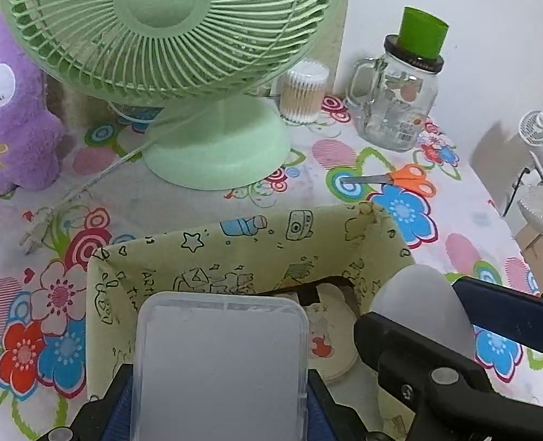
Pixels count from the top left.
Relative to the camera, point 177,406 sits at a depth of 9 cm.
From the lens, the translucent rectangular plastic box at pixel 219,395 is about 9 cm away.
The green desk fan at pixel 169,18 lies at roughly 16 cm from the camera.
Measured point to point, the cotton-swab tub at pixel 304,90 and the pale yellow printed fabric basket at pixel 245,239 are 27 cm apart.
A string stretched from the translucent rectangular plastic box at pixel 219,395 to point 128,64 would measure 20 cm.
